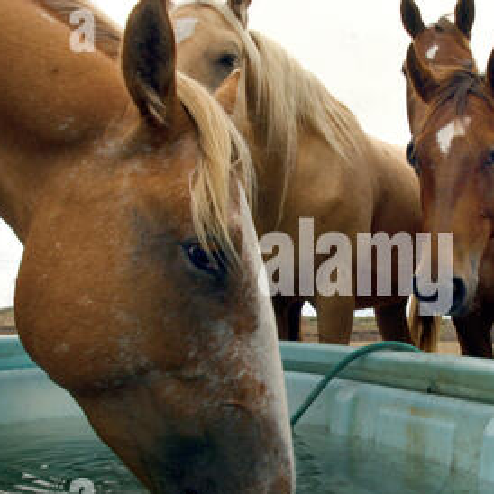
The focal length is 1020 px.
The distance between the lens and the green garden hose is 2.8 m.
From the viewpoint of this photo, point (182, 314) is 1.9 m away.
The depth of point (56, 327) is 1.9 m.
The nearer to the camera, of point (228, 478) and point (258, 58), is point (228, 478).
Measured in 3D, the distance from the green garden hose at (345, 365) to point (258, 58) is 1.1 m.
